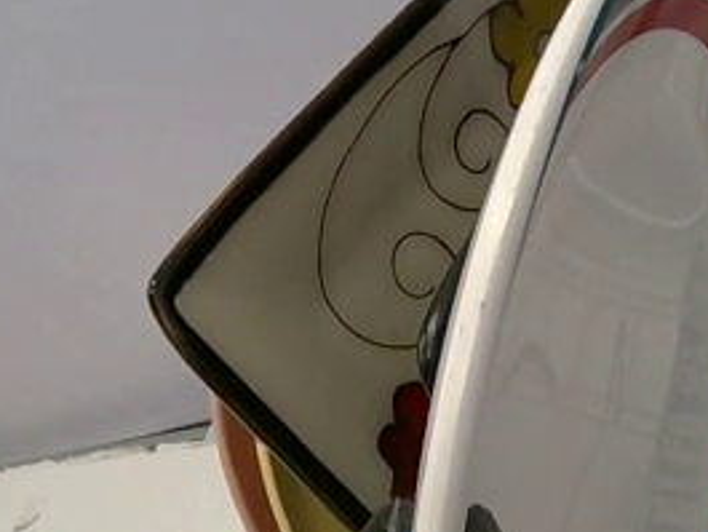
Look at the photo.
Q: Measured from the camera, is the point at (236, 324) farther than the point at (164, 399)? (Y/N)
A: N.
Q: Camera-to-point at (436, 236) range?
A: ~28.7 cm.
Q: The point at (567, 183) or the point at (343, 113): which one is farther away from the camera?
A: The point at (343, 113).
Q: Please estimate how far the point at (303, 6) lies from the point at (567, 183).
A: ~31.7 cm.
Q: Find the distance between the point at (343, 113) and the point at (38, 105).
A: ~36.3 cm.
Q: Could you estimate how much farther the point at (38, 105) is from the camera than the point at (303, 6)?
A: ~11.8 cm.
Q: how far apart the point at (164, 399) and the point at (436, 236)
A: ~50.3 cm.
